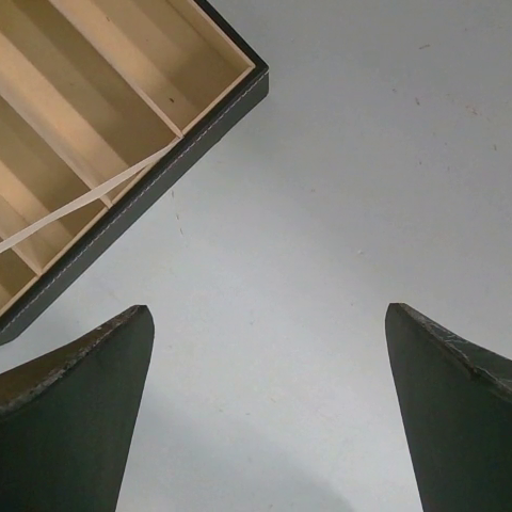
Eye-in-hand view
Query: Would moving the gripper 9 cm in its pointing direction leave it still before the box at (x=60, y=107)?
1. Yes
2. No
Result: 1.
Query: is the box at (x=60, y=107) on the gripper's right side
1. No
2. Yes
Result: 1.
